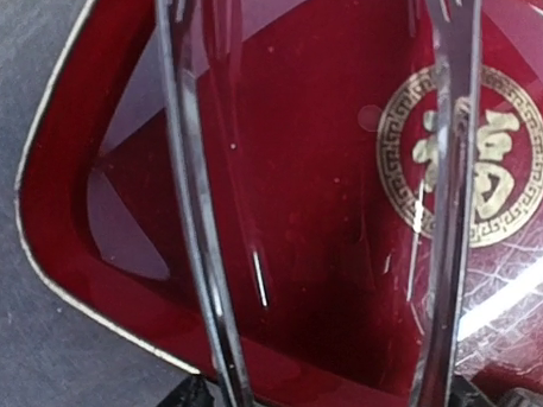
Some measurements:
Q1. To bring the gold emblem at (513, 164) to the middle of the view, should the viewport pan right or left?
A1. right

Q2. What sign is the gold emblem at (513, 164)'s horizontal offset from centre if leftward counts as positive, negative or positive?
A2. negative

